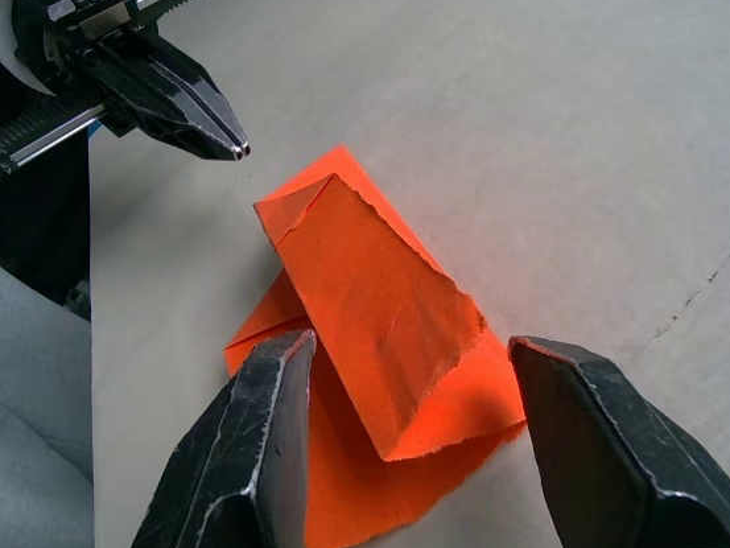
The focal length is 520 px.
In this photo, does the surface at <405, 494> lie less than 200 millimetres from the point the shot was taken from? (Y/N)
Y
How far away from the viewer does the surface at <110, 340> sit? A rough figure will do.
265 millimetres
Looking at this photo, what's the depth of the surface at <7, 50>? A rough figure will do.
204 millimetres
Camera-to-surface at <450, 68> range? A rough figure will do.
232 millimetres
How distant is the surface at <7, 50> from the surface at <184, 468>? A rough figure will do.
213 millimetres
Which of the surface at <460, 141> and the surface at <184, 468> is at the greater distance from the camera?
The surface at <460, 141>
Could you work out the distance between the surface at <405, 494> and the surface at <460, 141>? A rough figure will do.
132 millimetres
